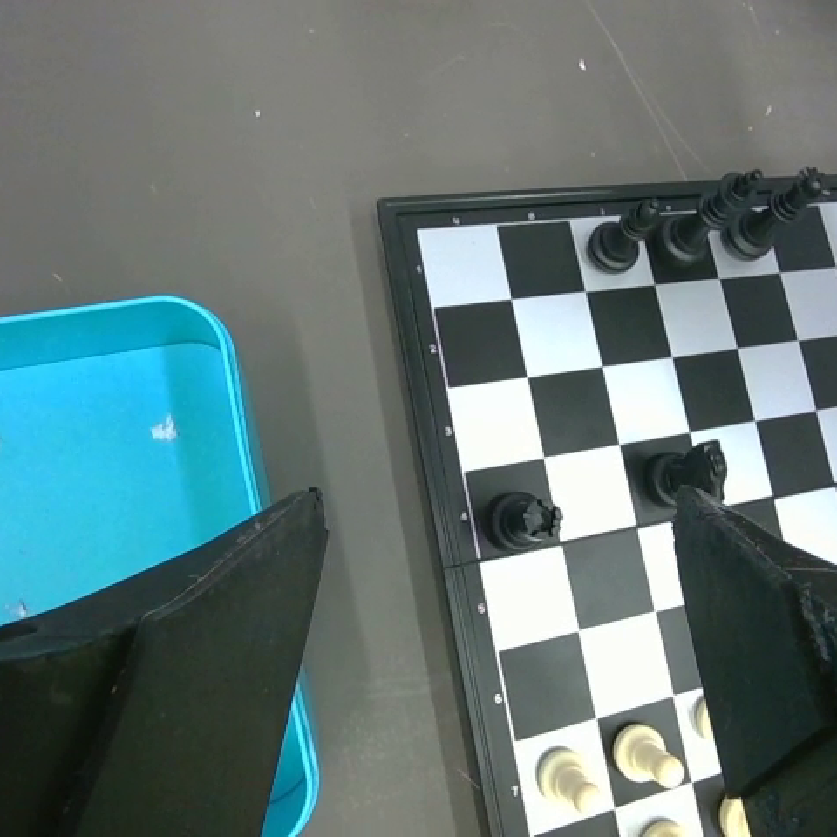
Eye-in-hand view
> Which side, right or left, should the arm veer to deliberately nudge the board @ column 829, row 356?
right
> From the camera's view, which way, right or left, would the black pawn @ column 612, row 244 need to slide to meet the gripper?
left
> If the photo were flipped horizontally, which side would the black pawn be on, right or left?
left
